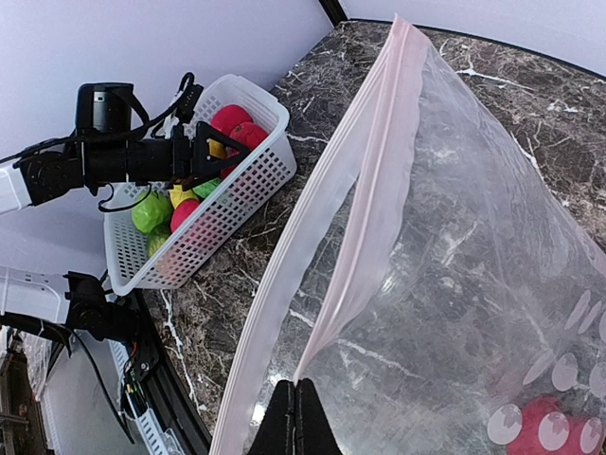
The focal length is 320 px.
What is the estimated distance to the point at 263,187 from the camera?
0.441m

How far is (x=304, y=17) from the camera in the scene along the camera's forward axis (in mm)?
630

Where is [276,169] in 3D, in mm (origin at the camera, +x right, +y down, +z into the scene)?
(-24, -78, 427)

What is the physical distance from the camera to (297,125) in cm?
52.4

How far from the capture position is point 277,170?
0.431m

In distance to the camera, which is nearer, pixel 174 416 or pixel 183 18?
pixel 174 416

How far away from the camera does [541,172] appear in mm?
286

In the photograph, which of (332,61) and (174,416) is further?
(332,61)

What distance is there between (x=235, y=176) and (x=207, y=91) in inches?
10.09

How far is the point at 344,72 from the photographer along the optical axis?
52.9 centimetres

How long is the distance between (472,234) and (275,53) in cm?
55.8

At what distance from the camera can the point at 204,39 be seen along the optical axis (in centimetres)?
54.1

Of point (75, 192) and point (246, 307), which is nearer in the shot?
point (246, 307)

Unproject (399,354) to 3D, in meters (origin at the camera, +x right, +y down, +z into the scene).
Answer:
(0.105, 0.126, 0.298)

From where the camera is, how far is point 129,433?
0.411 meters

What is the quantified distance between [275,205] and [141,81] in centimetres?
35.3

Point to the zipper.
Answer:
(374, 142)

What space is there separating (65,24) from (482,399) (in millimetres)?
766
